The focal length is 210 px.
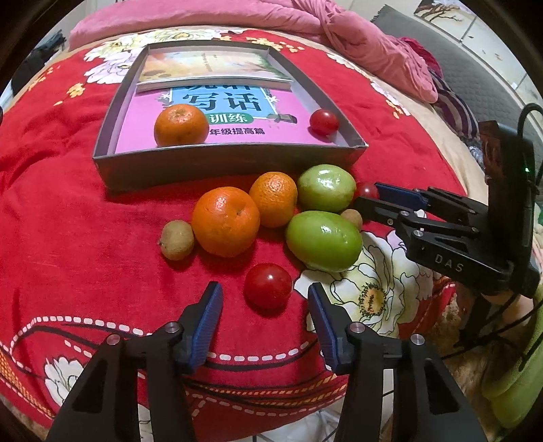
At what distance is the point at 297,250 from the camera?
137mm

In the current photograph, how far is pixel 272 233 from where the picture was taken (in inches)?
5.90

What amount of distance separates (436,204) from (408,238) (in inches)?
3.35

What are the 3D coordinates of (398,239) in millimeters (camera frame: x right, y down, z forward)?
(129, 7, 177)

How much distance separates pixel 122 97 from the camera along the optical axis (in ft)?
0.451

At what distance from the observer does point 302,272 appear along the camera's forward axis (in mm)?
144

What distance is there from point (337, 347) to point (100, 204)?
161 mm

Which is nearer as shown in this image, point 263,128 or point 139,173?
point 139,173

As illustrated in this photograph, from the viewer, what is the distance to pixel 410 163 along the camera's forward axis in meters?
0.245

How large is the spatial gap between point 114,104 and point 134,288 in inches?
6.14

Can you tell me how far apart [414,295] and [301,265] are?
0.408 feet

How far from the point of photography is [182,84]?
0.609 feet

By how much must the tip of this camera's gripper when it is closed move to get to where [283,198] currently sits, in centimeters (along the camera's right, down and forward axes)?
(1.1, -5.7, 0.5)

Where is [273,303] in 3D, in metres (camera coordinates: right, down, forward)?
(0.004, 0.041, 0.118)

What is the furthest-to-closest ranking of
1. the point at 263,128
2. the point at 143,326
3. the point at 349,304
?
the point at 263,128, the point at 349,304, the point at 143,326

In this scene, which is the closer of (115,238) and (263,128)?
(115,238)

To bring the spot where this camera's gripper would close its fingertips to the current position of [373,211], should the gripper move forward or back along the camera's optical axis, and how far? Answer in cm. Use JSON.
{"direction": "forward", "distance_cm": 2.6}

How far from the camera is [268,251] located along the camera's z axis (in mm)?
144

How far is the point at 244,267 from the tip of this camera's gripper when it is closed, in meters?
0.019

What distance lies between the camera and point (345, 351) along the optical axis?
2.54 inches

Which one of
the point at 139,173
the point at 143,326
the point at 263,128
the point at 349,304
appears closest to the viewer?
the point at 143,326

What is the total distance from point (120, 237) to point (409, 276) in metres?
0.239

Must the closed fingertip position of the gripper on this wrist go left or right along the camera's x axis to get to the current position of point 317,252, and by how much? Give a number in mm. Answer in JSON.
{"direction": "right", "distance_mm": 32}

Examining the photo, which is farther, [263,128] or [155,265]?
[263,128]

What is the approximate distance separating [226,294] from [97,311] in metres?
0.085

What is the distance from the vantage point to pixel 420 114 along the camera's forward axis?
45.7 centimetres

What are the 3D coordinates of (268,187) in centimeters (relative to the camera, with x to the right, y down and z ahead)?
(0.1, -2.9, 13.4)
